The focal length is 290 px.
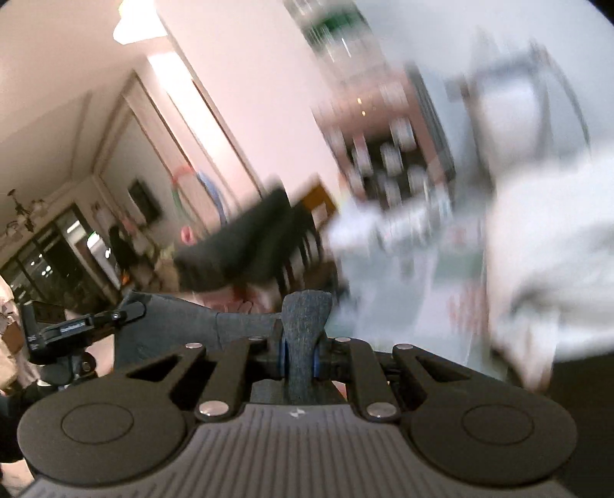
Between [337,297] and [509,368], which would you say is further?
[337,297]

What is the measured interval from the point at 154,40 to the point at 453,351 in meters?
3.007

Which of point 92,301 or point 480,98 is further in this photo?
point 92,301

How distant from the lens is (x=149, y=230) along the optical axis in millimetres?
3971

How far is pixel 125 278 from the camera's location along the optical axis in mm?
4141

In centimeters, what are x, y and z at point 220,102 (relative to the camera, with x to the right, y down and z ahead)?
(-34.2, -66.4, 105.4)

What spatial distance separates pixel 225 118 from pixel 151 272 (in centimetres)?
390.4

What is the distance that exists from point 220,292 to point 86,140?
4038 mm

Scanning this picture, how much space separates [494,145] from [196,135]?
8.718ft

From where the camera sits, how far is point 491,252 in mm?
238

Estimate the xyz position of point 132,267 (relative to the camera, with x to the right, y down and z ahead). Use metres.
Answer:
(-2.763, 0.155, 4.131)

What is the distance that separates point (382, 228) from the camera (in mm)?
620

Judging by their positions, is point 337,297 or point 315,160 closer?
point 337,297

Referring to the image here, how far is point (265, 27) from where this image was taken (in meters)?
0.740

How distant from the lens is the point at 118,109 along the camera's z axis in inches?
104.70

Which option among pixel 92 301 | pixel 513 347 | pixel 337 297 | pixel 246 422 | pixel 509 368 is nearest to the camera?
pixel 246 422

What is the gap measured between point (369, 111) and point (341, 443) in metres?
0.681

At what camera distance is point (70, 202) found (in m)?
3.840

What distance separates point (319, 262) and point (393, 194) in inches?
12.37

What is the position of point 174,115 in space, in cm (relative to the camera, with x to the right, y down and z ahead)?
(-124.4, -140.8, 237.5)

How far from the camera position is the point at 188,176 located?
2841 millimetres

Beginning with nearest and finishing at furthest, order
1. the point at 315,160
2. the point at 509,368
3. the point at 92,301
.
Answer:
the point at 509,368 < the point at 315,160 < the point at 92,301

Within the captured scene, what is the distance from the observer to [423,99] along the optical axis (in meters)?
0.569
